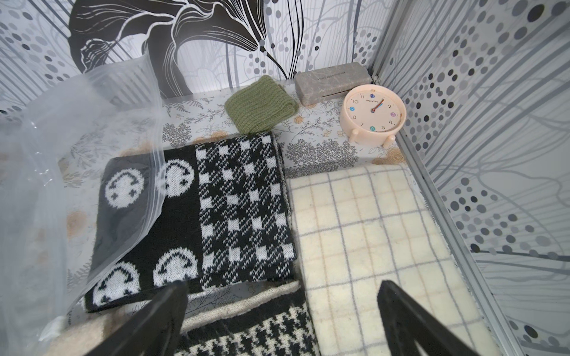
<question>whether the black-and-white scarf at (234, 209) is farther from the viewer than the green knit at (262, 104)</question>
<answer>no</answer>
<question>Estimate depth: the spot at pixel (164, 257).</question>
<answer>29.0 centimetres</answer>
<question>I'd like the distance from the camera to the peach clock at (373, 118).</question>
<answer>40.0 centimetres</answer>
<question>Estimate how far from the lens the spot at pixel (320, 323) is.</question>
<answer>25.3 centimetres</answer>
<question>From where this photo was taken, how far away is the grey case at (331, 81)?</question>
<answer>43.7 centimetres</answer>
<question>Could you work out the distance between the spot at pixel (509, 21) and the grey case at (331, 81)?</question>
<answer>26.1 centimetres</answer>
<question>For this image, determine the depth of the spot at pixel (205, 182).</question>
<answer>33.3 centimetres</answer>
